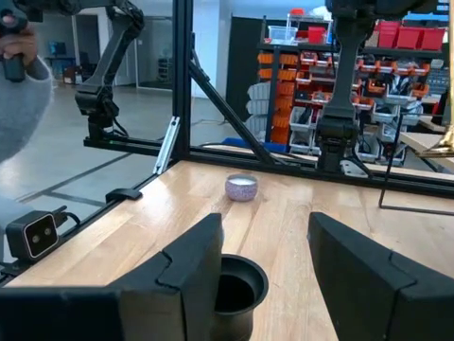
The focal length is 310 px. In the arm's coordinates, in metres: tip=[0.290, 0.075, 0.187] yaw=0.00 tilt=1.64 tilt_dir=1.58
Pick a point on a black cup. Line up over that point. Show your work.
Black cup: at (238, 282)
Going straight down, the gripper lands at: (259, 281)
Gap right in the image: about -0.008 m
Gap up in the image: about 0.005 m
Image right, in the arm's axes = (cos(yaw), sin(yaw)) = (cos(0.00), sin(0.00)) = (1.000, 0.000)
Image up, in the arm's axes = (-sin(yaw), cos(yaw)) = (0.000, 1.000)
Move = gap right * image right + gap up * image up = -0.008 * (1.000, 0.000) + 0.005 * (0.000, 1.000) = (-0.008, 0.005) m
Target = tip + move = (0.290, 0.075) + (-0.008, 0.005) = (0.282, 0.080) m
Length of the move = sqrt((-0.008)^2 + 0.005^2) = 0.009 m
Lined up before moving (within 0.02 m)? 0.009 < 0.02, so yes
